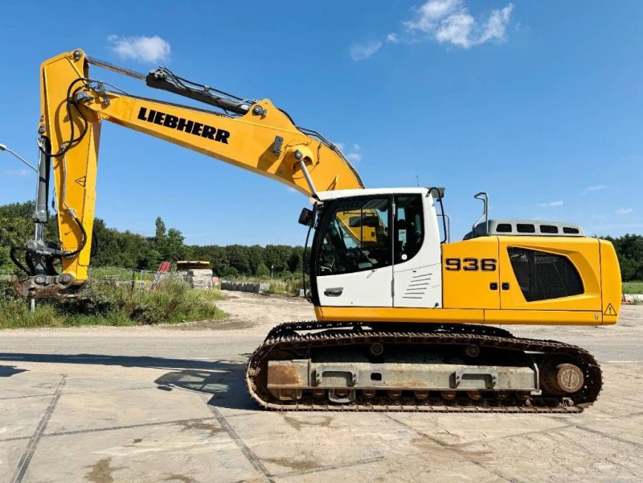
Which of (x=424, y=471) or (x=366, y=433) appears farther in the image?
(x=366, y=433)

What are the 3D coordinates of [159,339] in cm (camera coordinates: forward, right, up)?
(1367, -473, -285)

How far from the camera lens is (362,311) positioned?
6297mm

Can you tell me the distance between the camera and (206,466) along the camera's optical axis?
4344 millimetres

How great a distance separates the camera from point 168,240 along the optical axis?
7294 cm

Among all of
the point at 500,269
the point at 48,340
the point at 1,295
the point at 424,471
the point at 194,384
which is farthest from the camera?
the point at 1,295

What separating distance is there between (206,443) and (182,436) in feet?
1.27

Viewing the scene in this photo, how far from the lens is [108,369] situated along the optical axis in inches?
342

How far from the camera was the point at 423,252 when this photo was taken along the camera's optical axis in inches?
249

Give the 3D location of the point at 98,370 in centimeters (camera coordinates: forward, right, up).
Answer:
(859, -409, -237)

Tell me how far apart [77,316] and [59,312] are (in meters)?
0.66

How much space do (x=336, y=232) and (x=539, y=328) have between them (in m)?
15.6

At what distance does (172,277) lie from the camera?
20.6 metres

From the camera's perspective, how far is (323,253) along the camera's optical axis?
649cm

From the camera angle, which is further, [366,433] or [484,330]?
[484,330]

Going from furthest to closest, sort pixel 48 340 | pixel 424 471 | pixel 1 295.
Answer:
pixel 1 295
pixel 48 340
pixel 424 471

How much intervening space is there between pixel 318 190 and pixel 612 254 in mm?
4259

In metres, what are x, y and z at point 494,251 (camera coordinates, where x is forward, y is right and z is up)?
(6.32, 2.34, -0.14)

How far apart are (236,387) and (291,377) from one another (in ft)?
5.81

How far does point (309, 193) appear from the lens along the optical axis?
24.5 ft

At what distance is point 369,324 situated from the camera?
22.3 ft

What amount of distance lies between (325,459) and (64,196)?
19.1ft
